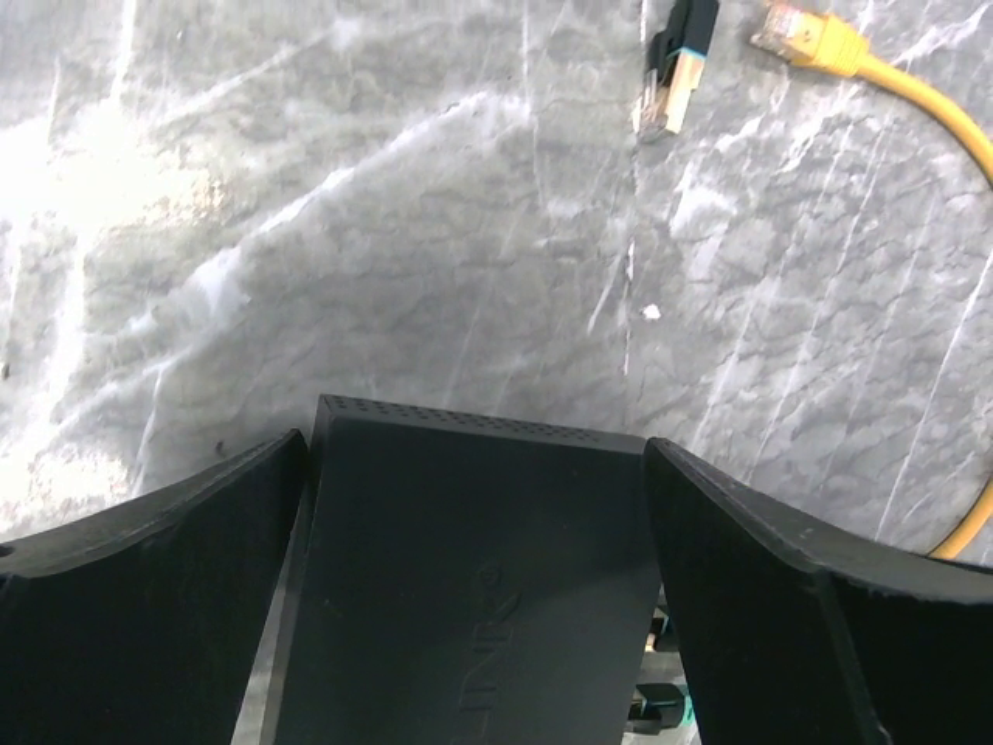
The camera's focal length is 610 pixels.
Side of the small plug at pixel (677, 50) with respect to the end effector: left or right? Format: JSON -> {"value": "right"}
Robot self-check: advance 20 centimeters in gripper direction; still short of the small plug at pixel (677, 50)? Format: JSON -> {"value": false}
